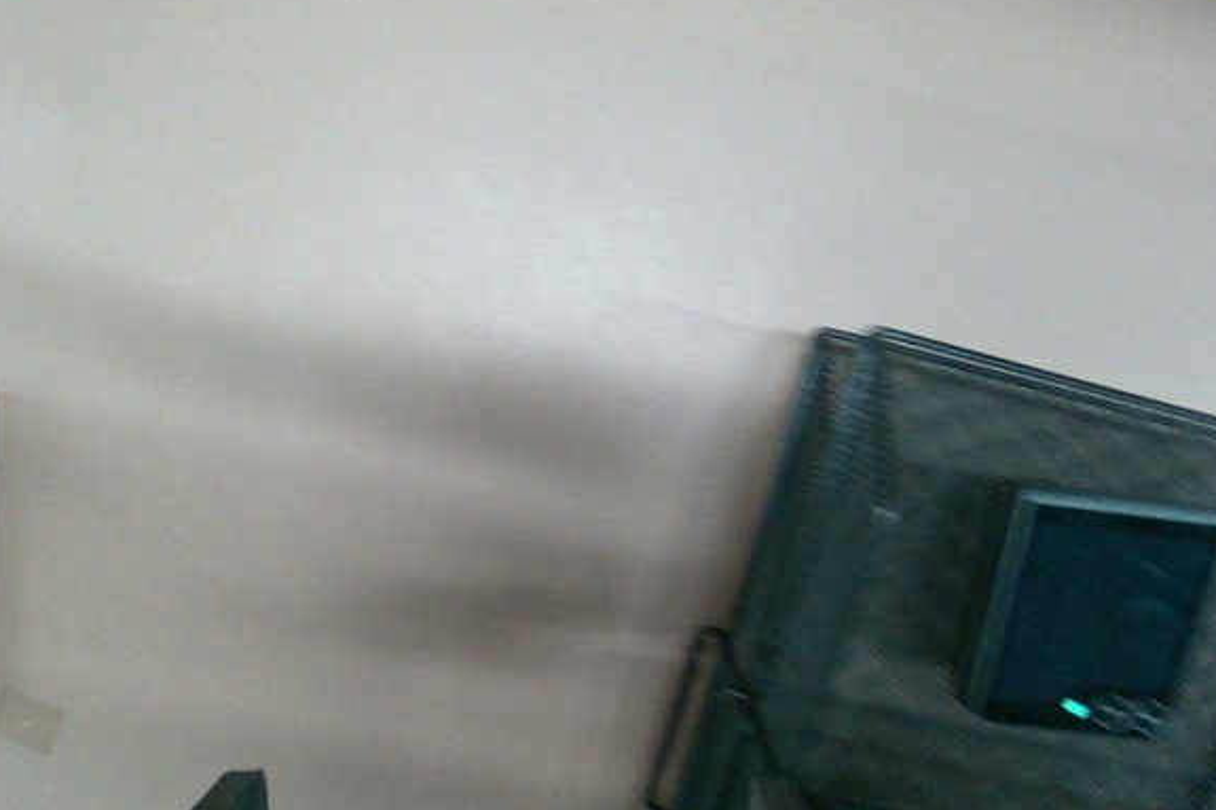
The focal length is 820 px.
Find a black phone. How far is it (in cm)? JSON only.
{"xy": [1098, 612], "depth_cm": 27.4}
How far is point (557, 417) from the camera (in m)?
0.341
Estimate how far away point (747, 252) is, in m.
0.328
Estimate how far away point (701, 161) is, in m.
0.321
